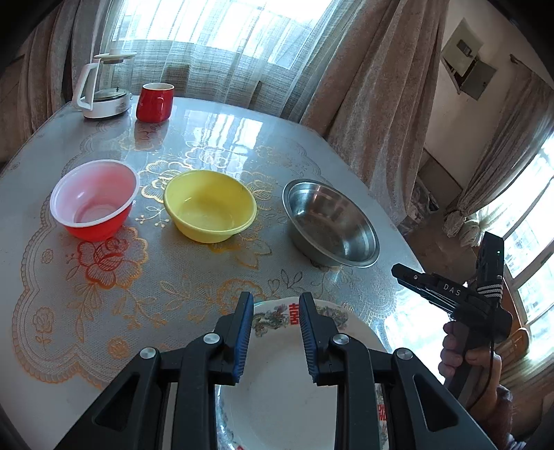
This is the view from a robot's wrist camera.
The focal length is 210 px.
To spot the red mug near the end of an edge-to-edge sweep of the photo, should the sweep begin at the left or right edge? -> right
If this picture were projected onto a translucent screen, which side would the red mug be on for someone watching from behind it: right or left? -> right
